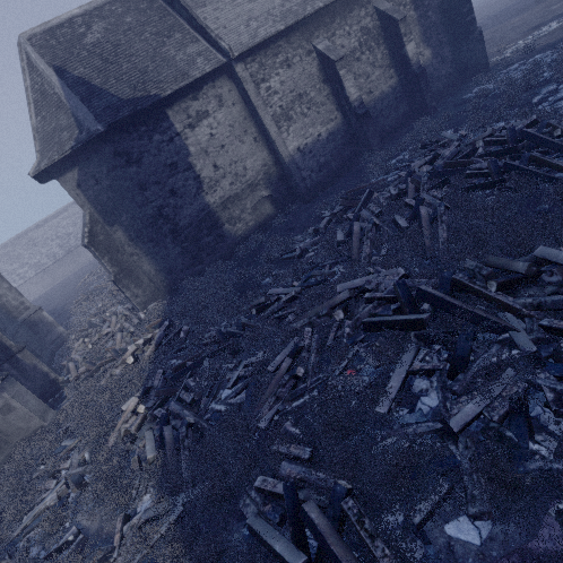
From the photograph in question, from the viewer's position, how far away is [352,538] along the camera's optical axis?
4.28 meters

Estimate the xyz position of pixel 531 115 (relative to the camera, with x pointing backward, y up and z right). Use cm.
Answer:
(-1154, 530, 807)

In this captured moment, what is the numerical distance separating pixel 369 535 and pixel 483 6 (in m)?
84.2

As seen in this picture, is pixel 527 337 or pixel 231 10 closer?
pixel 527 337

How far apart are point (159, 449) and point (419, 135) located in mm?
16624

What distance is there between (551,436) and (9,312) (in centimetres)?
2348

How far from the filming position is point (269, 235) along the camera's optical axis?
693 inches

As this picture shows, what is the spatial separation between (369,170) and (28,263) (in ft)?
199

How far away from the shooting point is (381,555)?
12.0 ft

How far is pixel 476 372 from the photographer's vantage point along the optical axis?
194 inches

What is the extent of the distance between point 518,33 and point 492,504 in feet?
110

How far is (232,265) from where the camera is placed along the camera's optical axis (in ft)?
55.4

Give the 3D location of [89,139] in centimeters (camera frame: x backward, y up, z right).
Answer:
(-1507, 553, -750)

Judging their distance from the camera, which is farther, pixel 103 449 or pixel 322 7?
pixel 322 7

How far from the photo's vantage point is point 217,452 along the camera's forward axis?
6.46 m

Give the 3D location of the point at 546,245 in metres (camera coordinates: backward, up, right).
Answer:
(-6.32, 0.63, 4.79)

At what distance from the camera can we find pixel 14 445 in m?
11.9

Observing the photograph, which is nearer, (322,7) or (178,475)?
(178,475)

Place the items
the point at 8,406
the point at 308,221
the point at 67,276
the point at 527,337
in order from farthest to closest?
the point at 67,276
the point at 308,221
the point at 8,406
the point at 527,337

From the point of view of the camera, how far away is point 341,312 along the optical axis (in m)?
7.58

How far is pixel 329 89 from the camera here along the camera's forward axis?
59.7 ft

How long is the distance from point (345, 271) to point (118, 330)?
10.6 metres

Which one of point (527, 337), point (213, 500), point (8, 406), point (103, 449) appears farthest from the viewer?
point (8, 406)
